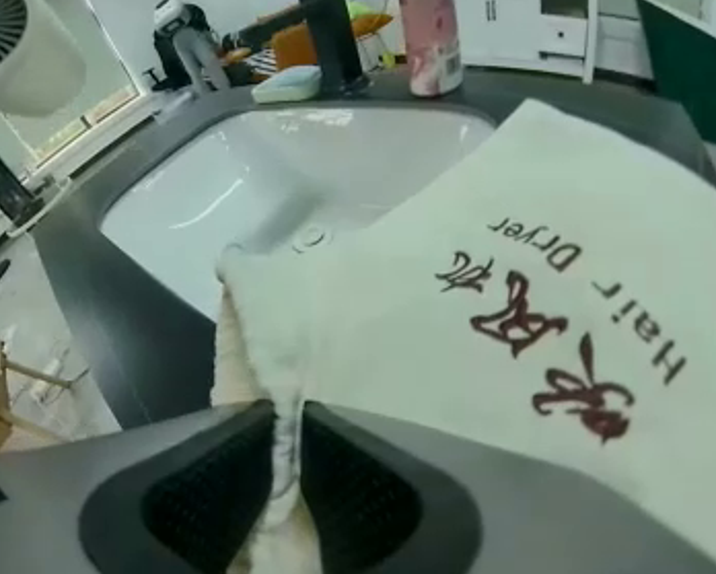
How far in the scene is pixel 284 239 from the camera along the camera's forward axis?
16.82 inches

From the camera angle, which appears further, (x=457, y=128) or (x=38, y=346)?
(x=38, y=346)

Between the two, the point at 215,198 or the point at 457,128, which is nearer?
the point at 457,128

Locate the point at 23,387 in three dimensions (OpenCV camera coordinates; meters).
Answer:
(-1.807, 0.639, 1.093)

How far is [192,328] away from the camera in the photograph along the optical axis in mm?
172

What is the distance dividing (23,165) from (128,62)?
2049 millimetres

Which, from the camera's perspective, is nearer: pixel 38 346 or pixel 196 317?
pixel 196 317

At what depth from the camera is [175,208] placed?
37.1 centimetres

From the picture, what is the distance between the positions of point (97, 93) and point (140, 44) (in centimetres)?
94.8

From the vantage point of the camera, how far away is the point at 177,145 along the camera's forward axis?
1.331 ft

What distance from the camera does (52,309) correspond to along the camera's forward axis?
1.451 meters

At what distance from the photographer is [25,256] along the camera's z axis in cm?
198.8

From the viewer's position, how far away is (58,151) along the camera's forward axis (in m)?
2.665

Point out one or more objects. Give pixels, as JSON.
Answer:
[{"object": "bag", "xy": [593, 334]}]

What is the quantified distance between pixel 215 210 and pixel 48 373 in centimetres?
171.5

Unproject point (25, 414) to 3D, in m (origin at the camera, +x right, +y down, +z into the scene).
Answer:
(-1.620, 0.721, 0.977)

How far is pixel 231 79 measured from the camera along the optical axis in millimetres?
2838

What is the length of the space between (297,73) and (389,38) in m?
2.702
